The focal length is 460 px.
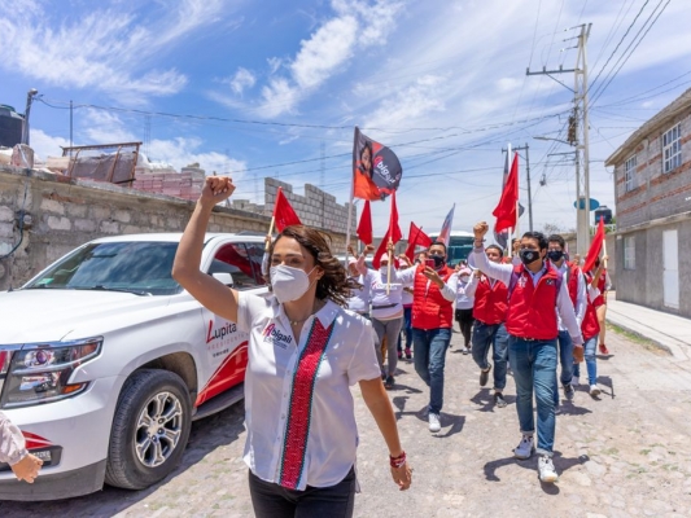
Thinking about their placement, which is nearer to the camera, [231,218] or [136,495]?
[136,495]

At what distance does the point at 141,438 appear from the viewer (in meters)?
3.33

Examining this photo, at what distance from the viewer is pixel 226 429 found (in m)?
4.70

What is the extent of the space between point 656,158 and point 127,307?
17.3 metres

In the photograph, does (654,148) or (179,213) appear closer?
(179,213)

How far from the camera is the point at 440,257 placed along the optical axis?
508 centimetres

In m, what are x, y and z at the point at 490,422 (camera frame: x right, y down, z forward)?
(1.56, 1.76, 4.85)

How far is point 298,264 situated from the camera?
193cm

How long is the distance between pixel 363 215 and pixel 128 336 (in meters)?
4.09

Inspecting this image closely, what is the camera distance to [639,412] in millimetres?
5077

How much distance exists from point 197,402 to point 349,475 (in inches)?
99.7

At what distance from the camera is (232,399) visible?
4387 millimetres

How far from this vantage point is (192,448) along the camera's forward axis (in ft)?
13.8

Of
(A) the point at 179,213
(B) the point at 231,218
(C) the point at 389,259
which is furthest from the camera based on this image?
(B) the point at 231,218

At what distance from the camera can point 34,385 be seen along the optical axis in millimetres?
2797

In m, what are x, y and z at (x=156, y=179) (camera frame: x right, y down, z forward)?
(-5.65, -2.38, 13.74)

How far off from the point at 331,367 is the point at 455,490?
2322 mm

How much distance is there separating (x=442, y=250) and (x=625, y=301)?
1600 cm

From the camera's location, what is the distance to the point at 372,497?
3.33 meters

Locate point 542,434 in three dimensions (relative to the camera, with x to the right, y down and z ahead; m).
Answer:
(1.60, 1.43, 3.67)

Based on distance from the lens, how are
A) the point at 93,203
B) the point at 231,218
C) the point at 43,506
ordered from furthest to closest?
the point at 231,218
the point at 93,203
the point at 43,506

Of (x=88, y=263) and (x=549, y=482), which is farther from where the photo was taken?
(x=88, y=263)

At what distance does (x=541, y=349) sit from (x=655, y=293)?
1380 centimetres
